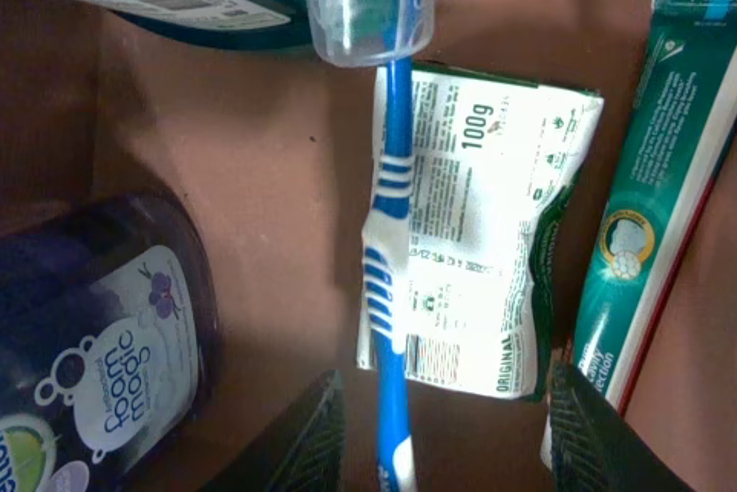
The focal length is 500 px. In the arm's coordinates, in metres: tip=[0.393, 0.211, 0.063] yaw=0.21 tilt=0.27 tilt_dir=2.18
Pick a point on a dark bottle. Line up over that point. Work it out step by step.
Dark bottle: pixel (80, 314)
Spot straight below the gripper: (444, 316)
Gap right in the image: about -0.085 m
Gap up in the image: about 0.006 m
Image right, in the arm's axes = (cos(yaw), sin(yaw)) = (cos(0.21), sin(0.21)) = (0.978, 0.208)
Image up, in the arm's axes = (-sin(yaw), cos(yaw)) = (-0.208, 0.978)
Move = gap right * image right + gap up * image up = -0.085 * (0.978, 0.208) + 0.006 * (-0.208, 0.978) = (-0.084, -0.012) m
Goal = tip + move = (0.393, 0.211) + (-0.084, -0.012) = (0.309, 0.199) m
Length of the move = sqrt((-0.084)^2 + (-0.012)^2) = 0.085 m
Already lined up (within 0.02 m)? 0.085 >= 0.02, so no
